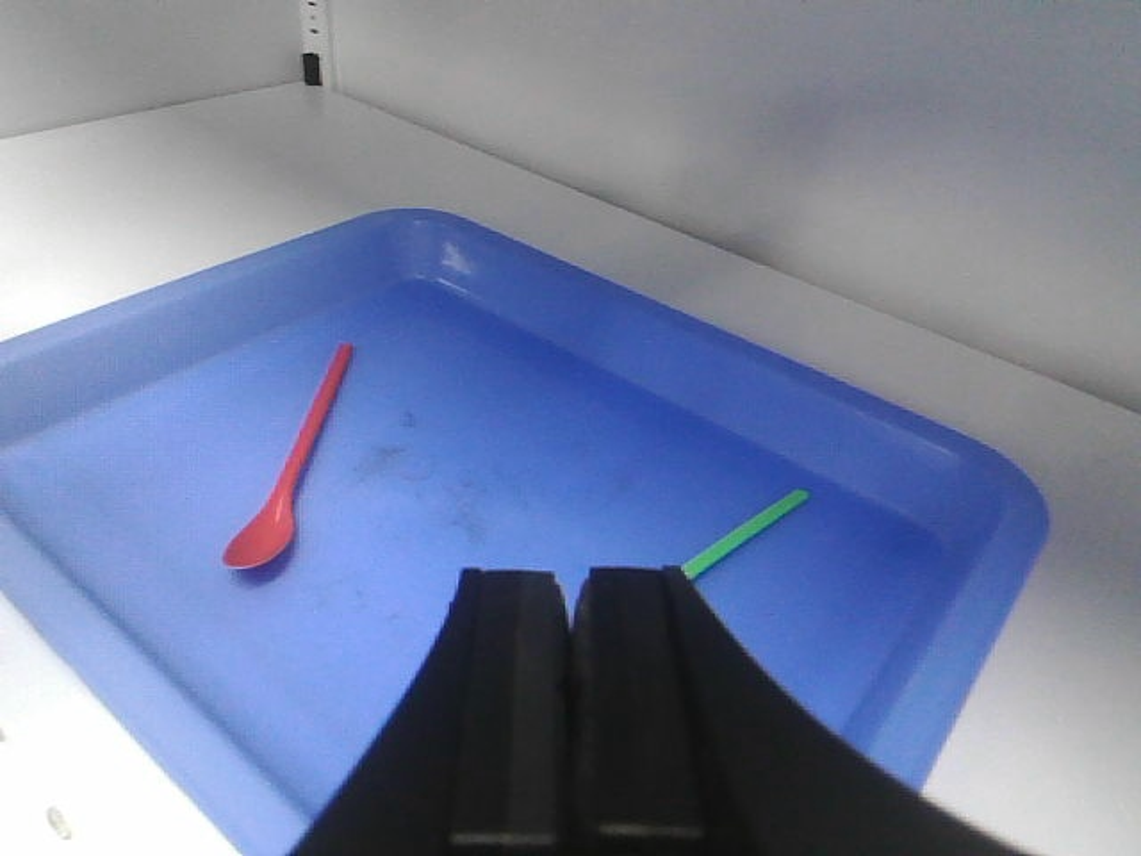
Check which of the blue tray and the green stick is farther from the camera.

the blue tray

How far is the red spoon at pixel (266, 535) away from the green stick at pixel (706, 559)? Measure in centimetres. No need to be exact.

14 centimeters

